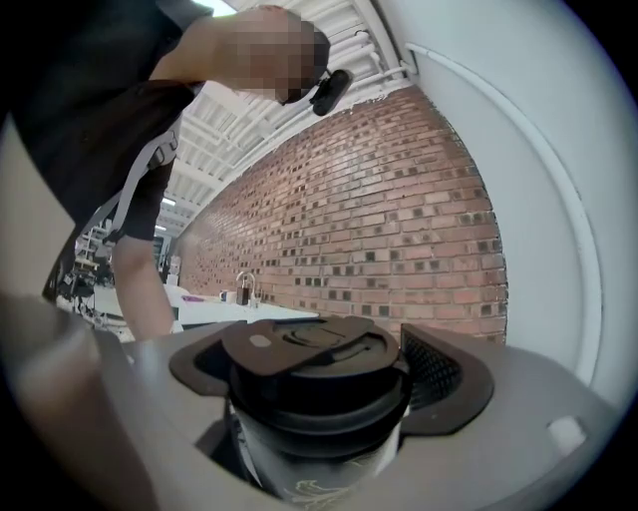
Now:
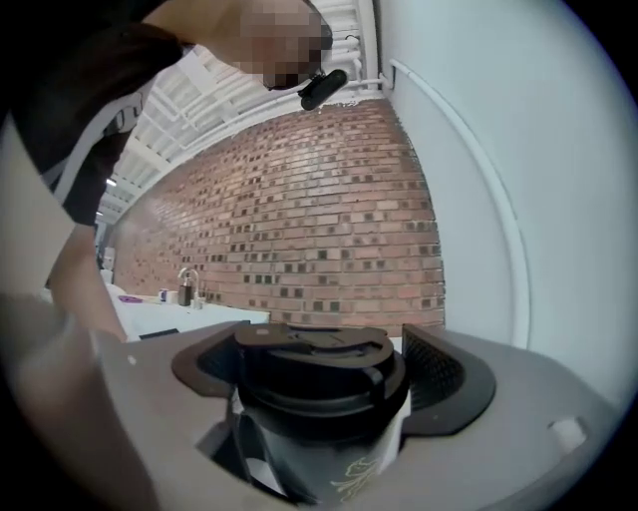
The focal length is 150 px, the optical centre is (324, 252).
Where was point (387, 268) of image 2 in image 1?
[442, 269]
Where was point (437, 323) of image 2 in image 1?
[497, 334]
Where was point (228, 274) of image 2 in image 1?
[281, 277]
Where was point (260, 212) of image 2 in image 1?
[307, 218]
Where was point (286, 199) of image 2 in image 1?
[330, 203]
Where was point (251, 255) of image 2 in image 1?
[301, 259]
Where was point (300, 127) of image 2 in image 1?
[335, 131]
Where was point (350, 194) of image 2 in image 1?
[395, 190]
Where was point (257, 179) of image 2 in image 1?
[302, 187]
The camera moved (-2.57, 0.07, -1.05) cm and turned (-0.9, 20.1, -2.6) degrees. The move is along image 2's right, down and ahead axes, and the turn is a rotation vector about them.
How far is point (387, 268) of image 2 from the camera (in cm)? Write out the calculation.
Same point in image 1: (442, 269)
Lens distortion: too large to triangulate
Depth by eye ≈ 64.3 cm
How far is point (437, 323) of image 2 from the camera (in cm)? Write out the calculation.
Same point in image 1: (497, 334)
Lens distortion: too large to triangulate
Depth by eye ≈ 54.8 cm
